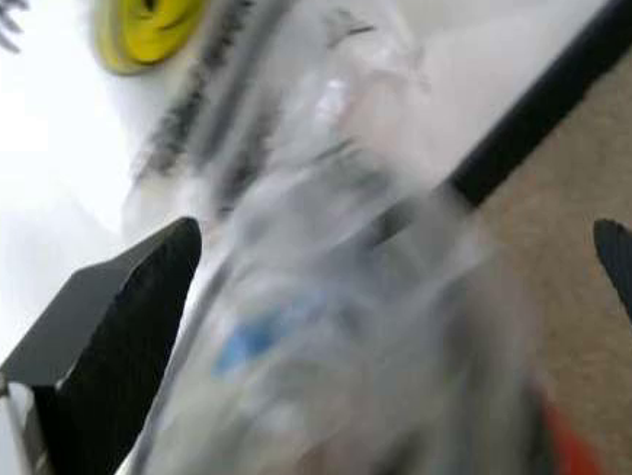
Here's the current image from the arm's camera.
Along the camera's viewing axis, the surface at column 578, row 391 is 36.7 centimetres out.
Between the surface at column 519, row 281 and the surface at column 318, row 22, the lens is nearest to the surface at column 318, row 22.
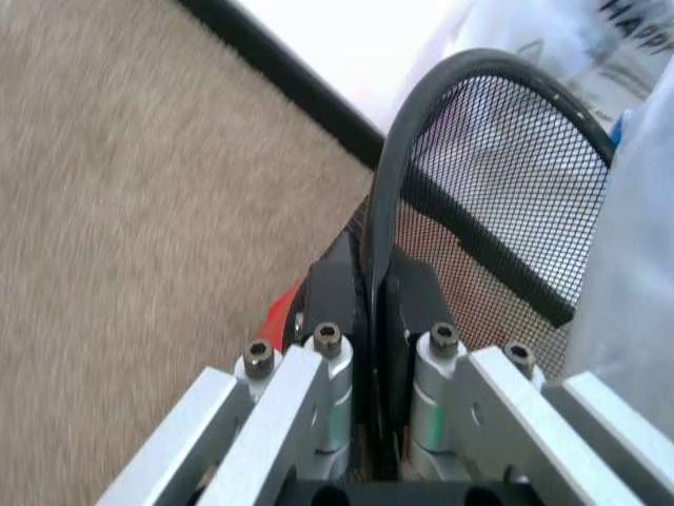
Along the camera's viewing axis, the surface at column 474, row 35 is 26.7 centimetres out.
